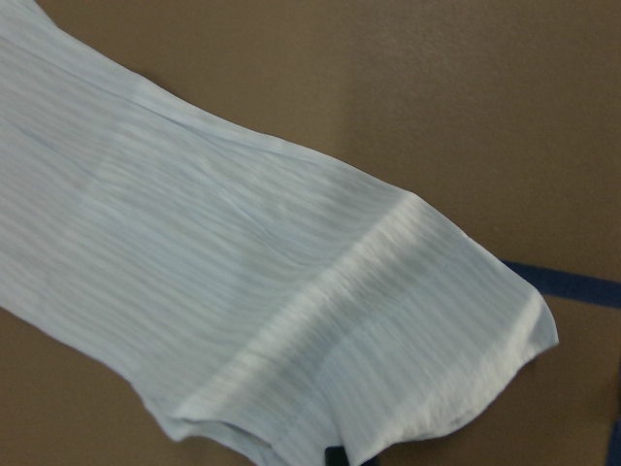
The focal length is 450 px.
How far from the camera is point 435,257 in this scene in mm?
179

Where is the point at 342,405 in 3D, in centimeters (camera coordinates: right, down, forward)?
(1.1, 6.4, 16.7)

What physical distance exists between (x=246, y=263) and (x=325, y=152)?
0.058 metres

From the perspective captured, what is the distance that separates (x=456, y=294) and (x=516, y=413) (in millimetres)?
51

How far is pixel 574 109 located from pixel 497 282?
0.254 ft

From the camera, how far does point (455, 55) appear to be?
0.615 feet

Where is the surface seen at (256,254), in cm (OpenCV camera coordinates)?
(-2.3, 1.0, 19.0)

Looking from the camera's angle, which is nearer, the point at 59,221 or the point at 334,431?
the point at 334,431

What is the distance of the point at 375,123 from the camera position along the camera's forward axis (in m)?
0.189

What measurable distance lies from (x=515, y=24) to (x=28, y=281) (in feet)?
0.783

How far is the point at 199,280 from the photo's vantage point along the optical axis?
19.2 cm

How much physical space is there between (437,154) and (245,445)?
140 mm

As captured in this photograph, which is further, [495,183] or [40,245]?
[40,245]

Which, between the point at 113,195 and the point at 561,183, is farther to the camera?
the point at 113,195

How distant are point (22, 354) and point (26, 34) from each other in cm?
15.0

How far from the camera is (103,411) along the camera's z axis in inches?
7.61

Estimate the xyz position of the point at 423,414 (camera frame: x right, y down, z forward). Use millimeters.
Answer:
(40, 65, 159)

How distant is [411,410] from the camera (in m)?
0.159

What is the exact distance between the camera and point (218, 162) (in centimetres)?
19.6

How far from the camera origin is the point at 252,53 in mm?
198

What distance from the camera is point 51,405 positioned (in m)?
0.196
